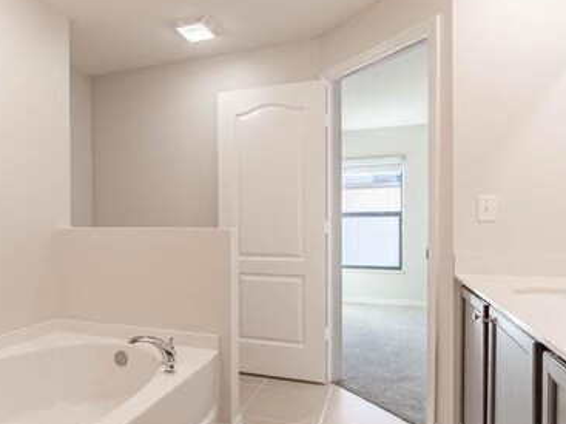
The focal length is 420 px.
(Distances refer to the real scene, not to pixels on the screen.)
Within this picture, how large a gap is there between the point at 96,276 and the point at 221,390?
0.96 meters

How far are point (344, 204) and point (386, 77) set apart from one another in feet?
8.20

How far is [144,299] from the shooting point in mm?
2200

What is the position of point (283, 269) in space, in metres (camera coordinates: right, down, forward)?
(-0.02, 0.41, 2.96)

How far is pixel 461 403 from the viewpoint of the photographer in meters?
2.12

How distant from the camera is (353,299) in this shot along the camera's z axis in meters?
6.28

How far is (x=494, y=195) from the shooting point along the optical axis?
2.15 meters

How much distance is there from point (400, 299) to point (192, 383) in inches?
188

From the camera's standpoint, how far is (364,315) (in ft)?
18.0

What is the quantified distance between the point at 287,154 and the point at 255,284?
95 centimetres

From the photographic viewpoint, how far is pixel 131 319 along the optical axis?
2.21 metres

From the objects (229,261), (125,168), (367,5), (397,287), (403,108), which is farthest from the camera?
(397,287)

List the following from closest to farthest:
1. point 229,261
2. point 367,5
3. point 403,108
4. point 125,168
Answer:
point 229,261
point 367,5
point 125,168
point 403,108

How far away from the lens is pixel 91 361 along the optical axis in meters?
2.07

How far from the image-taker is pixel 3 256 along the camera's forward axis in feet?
6.47

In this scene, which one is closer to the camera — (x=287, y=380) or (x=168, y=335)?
(x=168, y=335)

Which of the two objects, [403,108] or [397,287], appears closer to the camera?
[403,108]

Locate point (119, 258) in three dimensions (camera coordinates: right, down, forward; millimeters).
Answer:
(-931, 263, 2244)

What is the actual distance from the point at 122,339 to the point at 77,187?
5.52 feet

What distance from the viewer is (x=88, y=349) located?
2.08m

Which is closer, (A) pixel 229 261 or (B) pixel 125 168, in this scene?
(A) pixel 229 261

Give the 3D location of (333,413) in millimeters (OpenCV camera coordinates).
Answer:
(279, 1176, 2456)

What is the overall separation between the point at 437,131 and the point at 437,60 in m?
0.34
